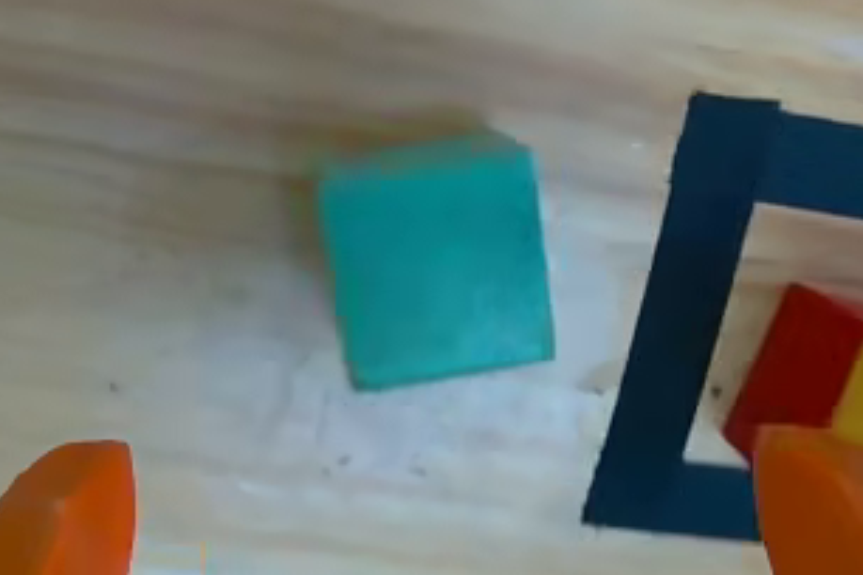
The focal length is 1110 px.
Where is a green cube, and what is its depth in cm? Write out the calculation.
Pixel: (438, 263)
Edge pixels: (330, 279), (543, 240)
Size in pixels = sqrt((543 - 330)^2 + (279 - 240)^2) = 217 px
Physical size: about 4.0 cm
Depth = focal length * physical size / size in pixels = 1110 * 4.0 / 217 = 20.5 cm
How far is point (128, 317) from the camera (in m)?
0.244
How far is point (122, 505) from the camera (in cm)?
13.3
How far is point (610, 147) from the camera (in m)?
0.239
